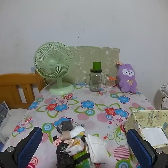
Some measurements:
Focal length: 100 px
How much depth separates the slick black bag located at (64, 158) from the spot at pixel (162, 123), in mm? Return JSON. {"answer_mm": 101}
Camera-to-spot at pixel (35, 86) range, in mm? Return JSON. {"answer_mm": 785}
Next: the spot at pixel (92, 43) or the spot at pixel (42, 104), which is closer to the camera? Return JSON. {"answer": "spot at pixel (42, 104)"}
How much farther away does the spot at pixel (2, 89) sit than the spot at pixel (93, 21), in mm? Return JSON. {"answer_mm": 144}
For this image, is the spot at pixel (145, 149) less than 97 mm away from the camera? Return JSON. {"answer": true}
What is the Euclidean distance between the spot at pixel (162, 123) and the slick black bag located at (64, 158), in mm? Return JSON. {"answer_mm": 394}
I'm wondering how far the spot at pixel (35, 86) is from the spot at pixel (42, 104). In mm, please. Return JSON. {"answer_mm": 333}
